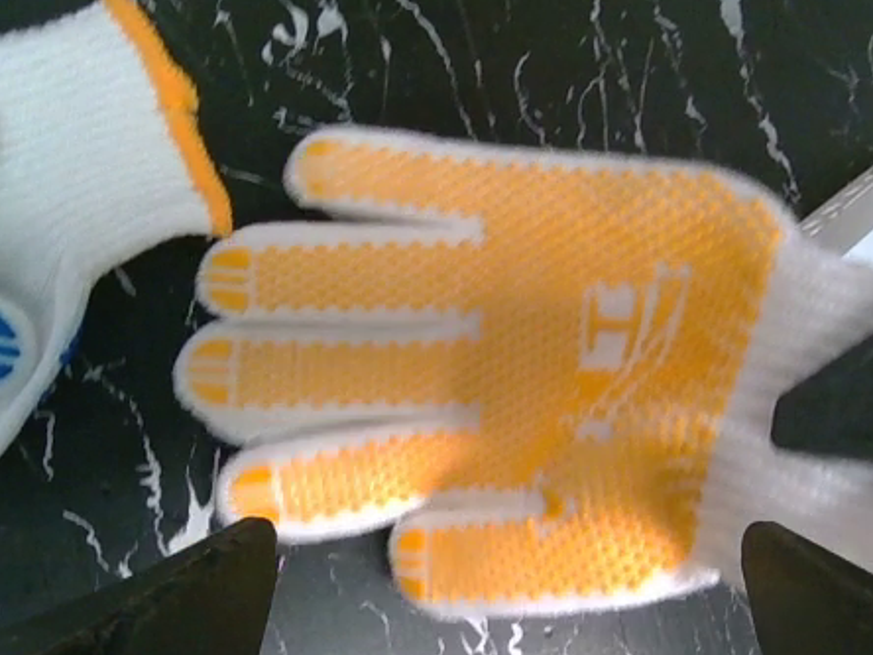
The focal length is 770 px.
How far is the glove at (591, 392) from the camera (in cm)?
20.3
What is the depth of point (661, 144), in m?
0.30
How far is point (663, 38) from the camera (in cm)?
30.7
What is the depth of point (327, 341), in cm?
21.8
